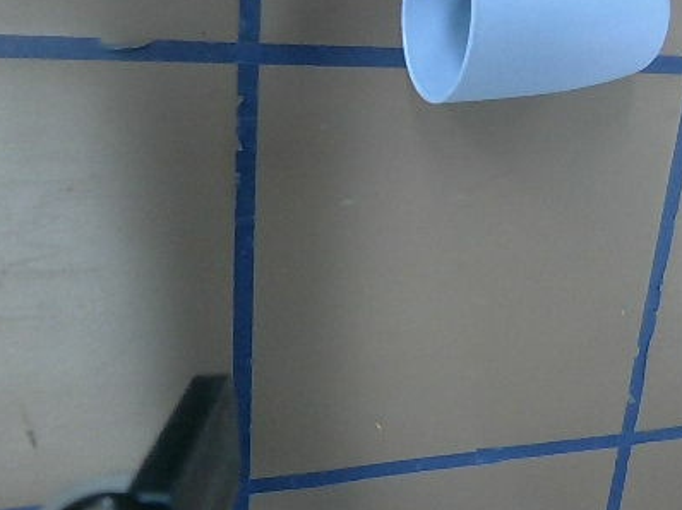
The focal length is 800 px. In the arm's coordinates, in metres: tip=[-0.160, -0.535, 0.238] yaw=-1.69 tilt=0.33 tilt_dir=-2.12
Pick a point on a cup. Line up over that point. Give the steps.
Cup: at (514, 11)
Spot straight below the gripper: (300, 111)
Gap right in the image ≈ 0.081 m
Gap up in the image ≈ 0.050 m
Image right, in the arm's axes = (cos(yaw), sin(yaw)) = (cos(-1.69), sin(-1.69)) = (-0.119, -0.993)
Image up, in the arm's axes = (-sin(yaw), cos(yaw)) = (0.993, -0.119)
Move = gap right × image right + gap up × image up = 0.081 × (-0.119, -0.993) + 0.050 × (0.993, -0.119) = (0.040, -0.086) m
New position = tip + move = (-0.160, -0.535) + (0.040, -0.086) = (-0.120, -0.621) m
Length of the move = √(0.040² + (-0.086)²) = 0.095 m
Lined up to begin with (within 0.02 m)? 0.095 ≥ 0.02, so no
